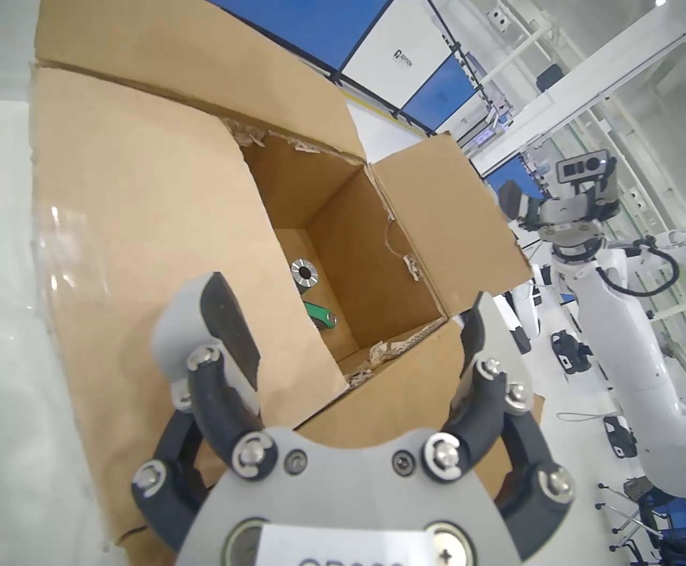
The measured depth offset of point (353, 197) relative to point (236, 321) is ten inches.
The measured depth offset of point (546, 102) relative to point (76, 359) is one hundred eighty-eight inches.
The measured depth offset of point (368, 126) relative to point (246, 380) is one hundred one inches.
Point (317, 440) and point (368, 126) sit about one hundred twenty-one inches from each other.
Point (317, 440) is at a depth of five inches.
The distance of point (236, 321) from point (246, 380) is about one inch.
